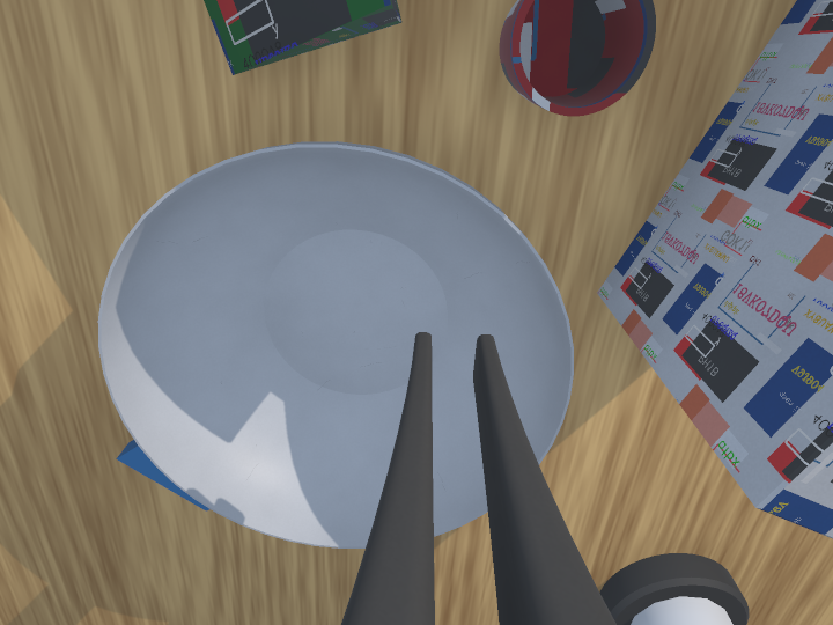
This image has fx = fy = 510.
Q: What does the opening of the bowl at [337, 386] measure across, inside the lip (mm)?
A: 177 mm
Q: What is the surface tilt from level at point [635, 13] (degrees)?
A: 89 deg
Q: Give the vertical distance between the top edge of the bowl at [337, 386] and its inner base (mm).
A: 58 mm
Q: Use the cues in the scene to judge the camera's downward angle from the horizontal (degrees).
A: 64 deg
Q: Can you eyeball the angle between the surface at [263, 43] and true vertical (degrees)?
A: 44 deg
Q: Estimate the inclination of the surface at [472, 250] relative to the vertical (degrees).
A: 51 deg
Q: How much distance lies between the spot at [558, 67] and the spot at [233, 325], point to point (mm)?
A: 180 mm
